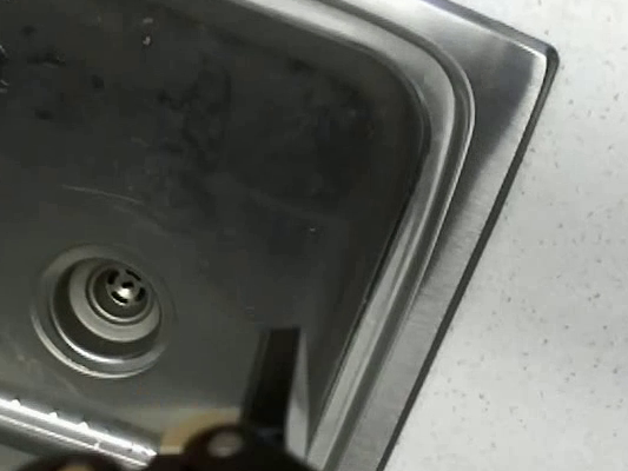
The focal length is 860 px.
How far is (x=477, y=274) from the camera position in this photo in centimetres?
50.1

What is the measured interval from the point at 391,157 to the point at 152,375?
0.28 meters

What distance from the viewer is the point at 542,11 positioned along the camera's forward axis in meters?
0.45

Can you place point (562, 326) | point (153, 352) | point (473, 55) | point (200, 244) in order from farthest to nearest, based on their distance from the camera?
1. point (153, 352)
2. point (200, 244)
3. point (562, 326)
4. point (473, 55)

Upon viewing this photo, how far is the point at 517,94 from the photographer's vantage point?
1.501 ft

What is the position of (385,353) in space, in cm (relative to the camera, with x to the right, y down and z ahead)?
(4.4, 7.3, 52.4)

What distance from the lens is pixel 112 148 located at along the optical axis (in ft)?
2.10

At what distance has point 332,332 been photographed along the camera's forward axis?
1.930 feet

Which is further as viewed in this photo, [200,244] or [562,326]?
[200,244]

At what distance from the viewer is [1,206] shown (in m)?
0.67

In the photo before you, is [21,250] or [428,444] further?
[21,250]

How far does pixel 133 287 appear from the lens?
0.73 metres

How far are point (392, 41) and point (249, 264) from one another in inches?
9.84

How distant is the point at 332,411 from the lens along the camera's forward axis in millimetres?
546

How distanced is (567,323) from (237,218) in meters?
0.26

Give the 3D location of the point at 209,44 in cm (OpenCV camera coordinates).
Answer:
(-7.1, -13.1, 60.0)

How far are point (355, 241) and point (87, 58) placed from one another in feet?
0.74

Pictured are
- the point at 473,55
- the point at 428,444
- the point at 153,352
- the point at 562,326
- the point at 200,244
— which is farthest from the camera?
the point at 153,352

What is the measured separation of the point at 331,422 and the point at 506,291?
0.466 ft

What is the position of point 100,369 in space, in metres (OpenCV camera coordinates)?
(-0.173, 0.109, 0.713)

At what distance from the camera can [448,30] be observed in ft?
1.48

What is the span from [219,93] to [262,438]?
516 millimetres

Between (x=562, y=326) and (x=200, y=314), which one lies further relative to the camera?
(x=200, y=314)
